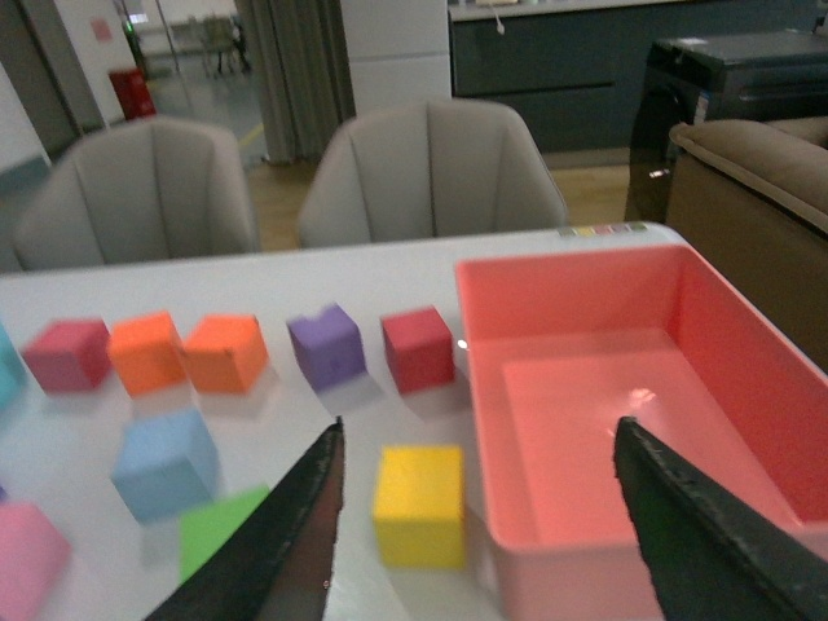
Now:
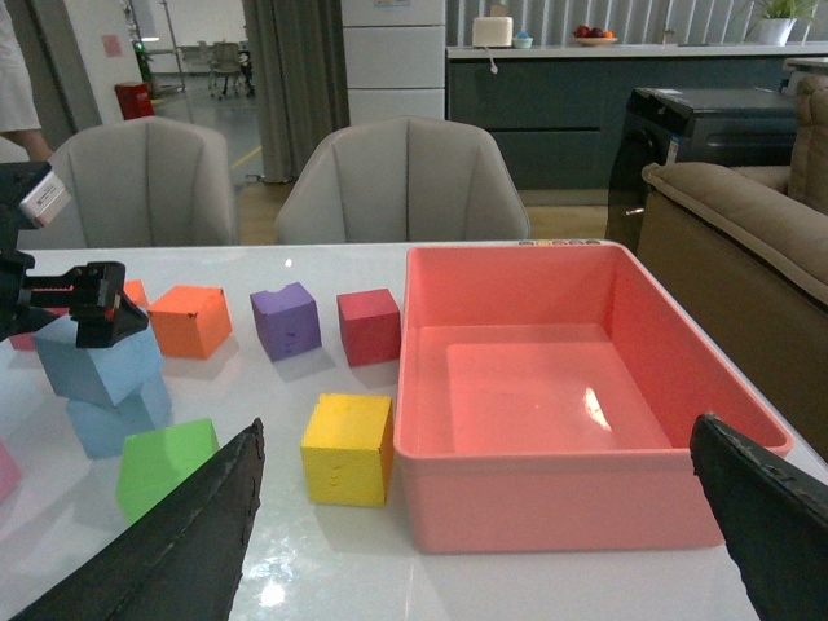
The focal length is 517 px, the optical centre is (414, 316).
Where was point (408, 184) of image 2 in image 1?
[431, 172]
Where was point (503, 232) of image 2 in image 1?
[538, 219]
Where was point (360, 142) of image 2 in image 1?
[378, 132]
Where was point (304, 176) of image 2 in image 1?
[322, 172]
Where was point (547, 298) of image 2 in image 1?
[606, 305]
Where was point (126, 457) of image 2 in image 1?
[185, 542]
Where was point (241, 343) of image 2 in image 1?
[280, 372]
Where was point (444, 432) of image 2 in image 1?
[515, 472]
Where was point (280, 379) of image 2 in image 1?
[327, 414]
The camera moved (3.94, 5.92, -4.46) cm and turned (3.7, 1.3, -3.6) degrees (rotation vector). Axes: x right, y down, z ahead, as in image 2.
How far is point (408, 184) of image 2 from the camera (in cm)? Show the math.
Same point in image 1: (431, 172)
Lens distortion: small
With the camera's turn undone = (431, 172) rotated by (-3.7, -1.3, 3.6) degrees = (427, 208)
Shift in y = 208 − 184 = 24 px
Pixels from centre = 208 − 316 = -108 px
Depth = (focal length × move down − pixels from centre × move ahead) ÷ shift = (517 × 5.92 − (-108) × (-4.46)) ÷ 24 = (3060.64 − 481.68) ÷ 24 = 2578.96 ÷ 24 = 107.5 cm
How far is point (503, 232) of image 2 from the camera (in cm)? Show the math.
Same point in image 1: (538, 219)
Lens distortion: small
With the camera's turn undone = (538, 219) rotated by (-3.7, -1.3, 3.6) degrees = (529, 261)
Shift in y = 261 − 232 = 29 px
Pixels from centre = 261 − 316 = -55 px
Depth = (focal length × move down − pixels from centre × move ahead) ÷ shift = (517 × 5.92 − (-55) × (-4.46)) ÷ 29 = (3060.64 − 245.3) ÷ 29 = 2815.34 ÷ 29 = 97.1 cm
